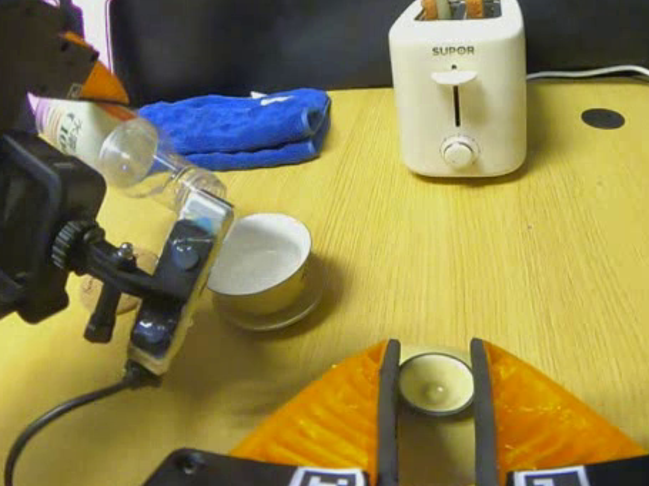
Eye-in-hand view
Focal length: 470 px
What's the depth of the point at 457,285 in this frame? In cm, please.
around 32.3 cm
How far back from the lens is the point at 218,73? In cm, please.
around 70.0 cm
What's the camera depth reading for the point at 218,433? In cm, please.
around 26.9 cm
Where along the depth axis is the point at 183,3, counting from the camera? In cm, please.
around 61.3 cm
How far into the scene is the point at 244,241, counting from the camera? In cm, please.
around 34.5 cm
